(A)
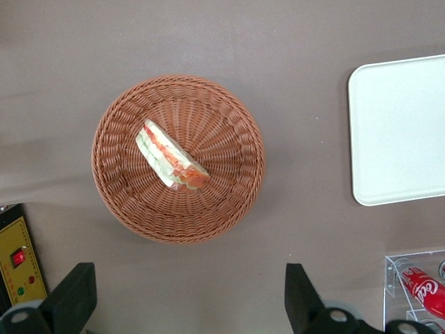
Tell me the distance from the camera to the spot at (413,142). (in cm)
61.2cm.

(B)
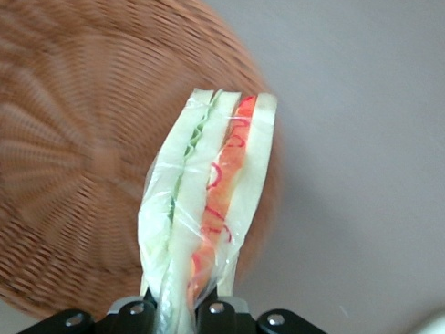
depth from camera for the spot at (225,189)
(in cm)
14.0cm.

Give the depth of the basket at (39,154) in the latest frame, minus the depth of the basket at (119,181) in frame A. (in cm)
-26.7cm.

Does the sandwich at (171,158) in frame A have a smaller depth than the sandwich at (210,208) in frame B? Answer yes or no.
No.

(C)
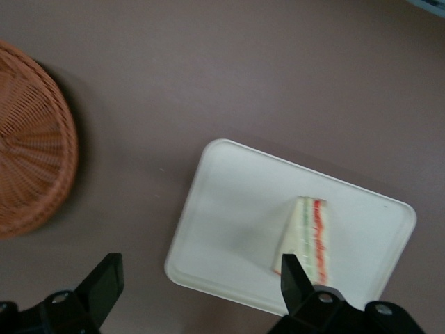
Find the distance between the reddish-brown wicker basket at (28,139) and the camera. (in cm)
42.0cm.

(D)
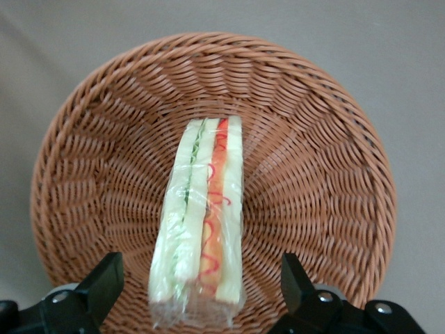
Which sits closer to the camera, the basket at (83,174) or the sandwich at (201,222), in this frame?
The sandwich.

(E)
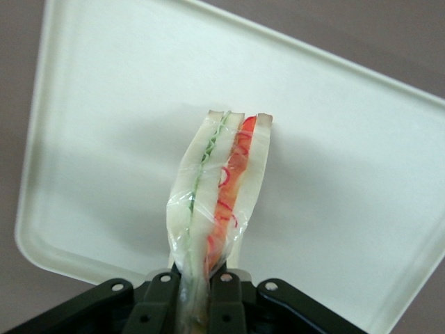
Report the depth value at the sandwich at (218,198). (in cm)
13.2cm.

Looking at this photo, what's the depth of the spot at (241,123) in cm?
17.1cm.

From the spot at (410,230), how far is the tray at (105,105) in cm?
29.7cm.

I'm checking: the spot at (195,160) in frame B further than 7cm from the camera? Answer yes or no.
Yes.

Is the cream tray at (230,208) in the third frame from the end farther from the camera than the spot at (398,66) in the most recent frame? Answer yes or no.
Yes.

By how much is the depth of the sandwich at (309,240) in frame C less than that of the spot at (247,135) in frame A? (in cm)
14.7cm.

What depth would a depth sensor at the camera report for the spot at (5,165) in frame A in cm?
58.9cm.

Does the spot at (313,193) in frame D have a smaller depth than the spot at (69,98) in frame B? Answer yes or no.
Yes.

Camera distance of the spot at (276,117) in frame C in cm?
43.3cm.

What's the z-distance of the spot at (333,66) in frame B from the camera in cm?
28.9cm.

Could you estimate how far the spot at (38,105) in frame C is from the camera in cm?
41.2cm.

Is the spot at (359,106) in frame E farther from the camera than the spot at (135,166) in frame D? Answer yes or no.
No.

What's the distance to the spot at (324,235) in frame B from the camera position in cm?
32.0cm.

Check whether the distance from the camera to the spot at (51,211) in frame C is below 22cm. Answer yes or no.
No.

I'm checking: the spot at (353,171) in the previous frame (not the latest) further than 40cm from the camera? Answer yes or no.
No.

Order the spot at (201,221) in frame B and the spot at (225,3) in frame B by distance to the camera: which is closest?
The spot at (201,221) in frame B.

